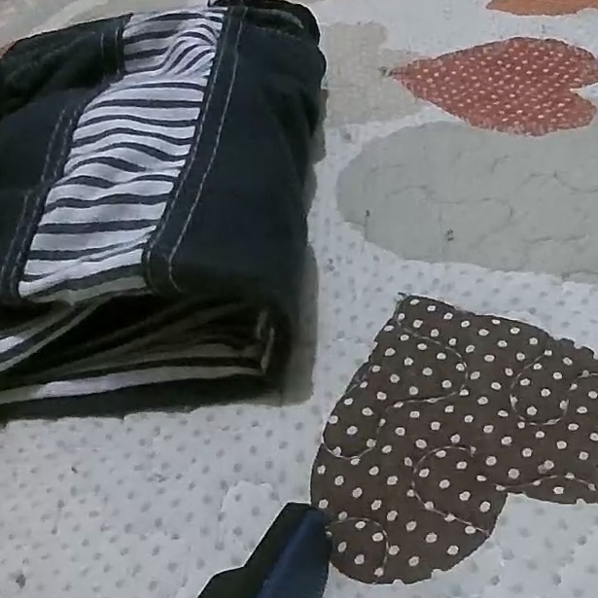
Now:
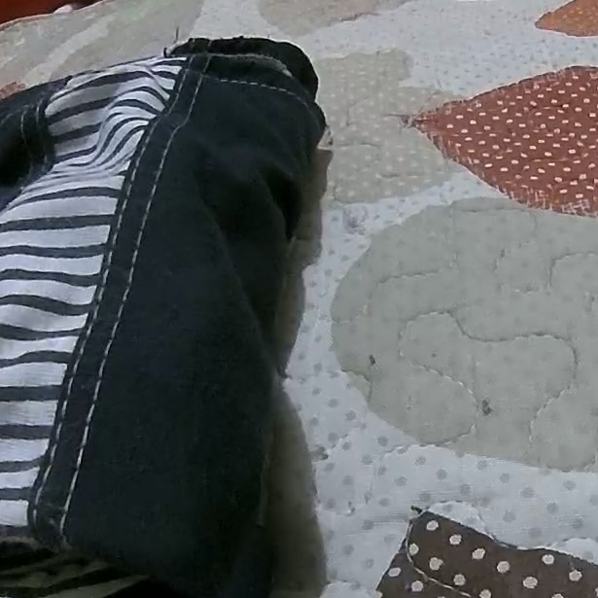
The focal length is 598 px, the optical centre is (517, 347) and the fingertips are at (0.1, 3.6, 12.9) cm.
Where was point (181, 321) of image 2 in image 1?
[256, 166]
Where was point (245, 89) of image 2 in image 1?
[273, 36]
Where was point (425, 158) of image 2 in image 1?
[400, 97]
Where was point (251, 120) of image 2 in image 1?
[281, 56]
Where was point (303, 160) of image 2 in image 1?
[315, 91]
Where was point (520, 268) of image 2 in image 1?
[472, 164]
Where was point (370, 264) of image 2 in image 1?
[363, 161]
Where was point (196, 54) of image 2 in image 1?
[235, 7]
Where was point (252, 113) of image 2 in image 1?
[281, 52]
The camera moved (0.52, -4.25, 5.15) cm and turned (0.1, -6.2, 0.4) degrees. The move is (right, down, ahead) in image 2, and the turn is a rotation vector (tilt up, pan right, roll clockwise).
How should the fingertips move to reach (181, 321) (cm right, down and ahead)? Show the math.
Match in image 1: (256, 166)
Lens distortion: too large to triangulate
Depth by eye ≈ 9.0 cm
Right of the camera ≈ -5.7 cm
Down from the camera ≈ -0.4 cm
Offset = (right, down, depth) − fingertips = (-5.7, -0.4, 9.0) − (0.1, 3.6, 12.9) = (-5.8, -4.0, -3.9) cm
Between the fingers? no
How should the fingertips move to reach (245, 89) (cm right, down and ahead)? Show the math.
Match in image 1: (273, 36)
Lens distortion: too large to triangulate
Depth by eye ≈ 14.1 cm
Right of the camera ≈ -7.5 cm
Down from the camera ≈ -7.1 cm
Offset = (right, down, depth) − fingertips = (-7.5, -7.1, 14.1) − (0.1, 3.6, 12.9) = (-7.6, -10.7, 1.2) cm
Between the fingers? no
